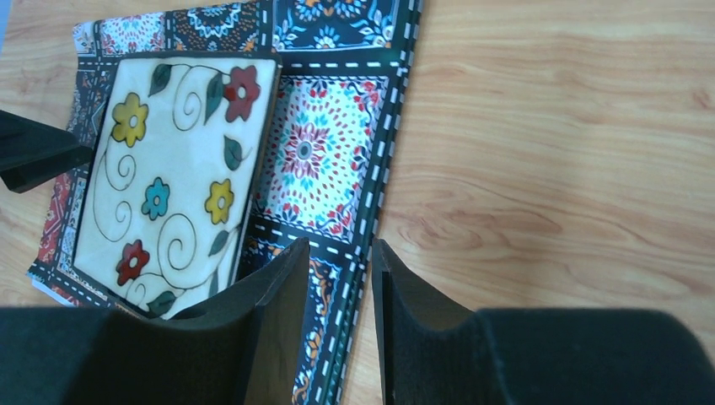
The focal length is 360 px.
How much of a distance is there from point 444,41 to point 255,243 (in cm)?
18.0

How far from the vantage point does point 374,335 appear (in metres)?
0.210

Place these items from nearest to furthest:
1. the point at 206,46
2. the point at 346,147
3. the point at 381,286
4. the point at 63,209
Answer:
the point at 381,286, the point at 346,147, the point at 206,46, the point at 63,209

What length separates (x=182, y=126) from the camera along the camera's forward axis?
11.70 inches

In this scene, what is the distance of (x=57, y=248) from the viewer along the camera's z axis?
39.3 centimetres

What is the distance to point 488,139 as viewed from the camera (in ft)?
0.629

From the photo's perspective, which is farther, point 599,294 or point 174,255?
point 174,255

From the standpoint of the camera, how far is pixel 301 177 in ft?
0.803

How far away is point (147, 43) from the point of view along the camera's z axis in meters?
0.346

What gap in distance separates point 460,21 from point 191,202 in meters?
0.227

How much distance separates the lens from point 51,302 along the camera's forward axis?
0.389 metres

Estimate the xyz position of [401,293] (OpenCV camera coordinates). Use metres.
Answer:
(0.011, 0.022, 0.088)

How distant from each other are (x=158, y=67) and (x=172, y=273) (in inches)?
6.99

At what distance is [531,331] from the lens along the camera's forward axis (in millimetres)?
33

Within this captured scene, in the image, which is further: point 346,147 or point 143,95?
point 143,95

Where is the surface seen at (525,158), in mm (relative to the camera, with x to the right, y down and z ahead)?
(86, -21, 182)

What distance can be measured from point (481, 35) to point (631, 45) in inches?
2.74

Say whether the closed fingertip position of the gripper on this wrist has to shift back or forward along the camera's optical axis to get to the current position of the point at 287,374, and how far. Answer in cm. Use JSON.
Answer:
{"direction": "back", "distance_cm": 4.6}

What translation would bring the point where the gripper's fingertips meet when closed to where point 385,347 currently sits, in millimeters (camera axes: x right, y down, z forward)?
(14, 17, -59)

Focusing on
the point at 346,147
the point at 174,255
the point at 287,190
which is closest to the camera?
the point at 346,147

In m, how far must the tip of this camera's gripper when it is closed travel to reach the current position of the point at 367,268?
0.070

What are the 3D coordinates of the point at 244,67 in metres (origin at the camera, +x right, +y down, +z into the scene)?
(-0.078, -0.096, 0.260)

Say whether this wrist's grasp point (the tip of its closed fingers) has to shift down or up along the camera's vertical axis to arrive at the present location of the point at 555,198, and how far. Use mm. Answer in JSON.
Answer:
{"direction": "up", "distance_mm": 20}

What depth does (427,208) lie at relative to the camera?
0.669ft

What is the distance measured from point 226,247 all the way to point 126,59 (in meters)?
0.222

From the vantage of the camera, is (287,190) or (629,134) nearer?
(629,134)

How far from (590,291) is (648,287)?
0.071 ft
